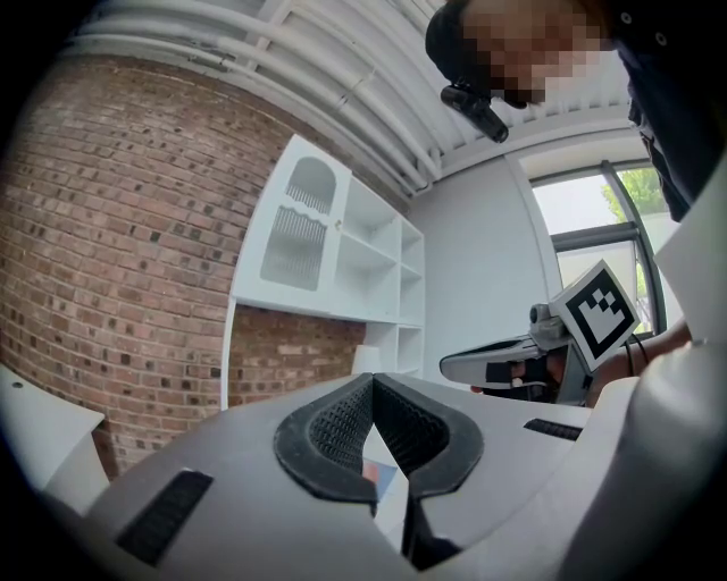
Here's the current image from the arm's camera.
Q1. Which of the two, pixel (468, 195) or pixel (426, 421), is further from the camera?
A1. pixel (468, 195)

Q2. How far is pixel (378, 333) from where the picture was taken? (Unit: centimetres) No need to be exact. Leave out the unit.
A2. 92

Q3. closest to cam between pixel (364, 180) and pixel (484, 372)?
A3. pixel (484, 372)

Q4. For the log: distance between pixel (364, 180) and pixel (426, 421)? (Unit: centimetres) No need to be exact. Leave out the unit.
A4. 153

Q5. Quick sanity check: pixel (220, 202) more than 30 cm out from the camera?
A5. Yes.

